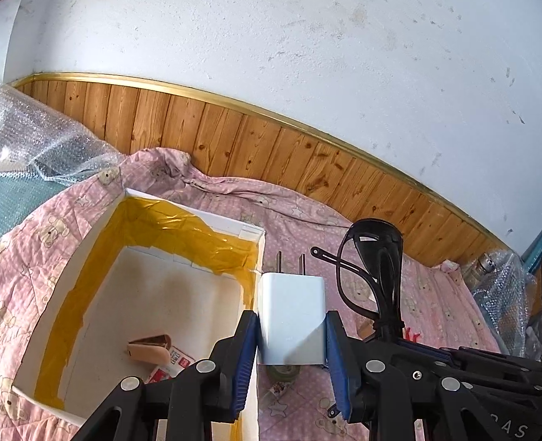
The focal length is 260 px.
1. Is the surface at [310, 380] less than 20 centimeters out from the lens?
No
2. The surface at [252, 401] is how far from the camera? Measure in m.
Maybe 0.179 meters.
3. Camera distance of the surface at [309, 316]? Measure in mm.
Depth: 107 millimeters.
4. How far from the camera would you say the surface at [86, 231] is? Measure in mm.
366 millimeters from the camera.
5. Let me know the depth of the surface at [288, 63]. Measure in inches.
Looks like 18.9 inches.
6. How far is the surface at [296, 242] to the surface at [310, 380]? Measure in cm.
I get 31.0 centimeters.
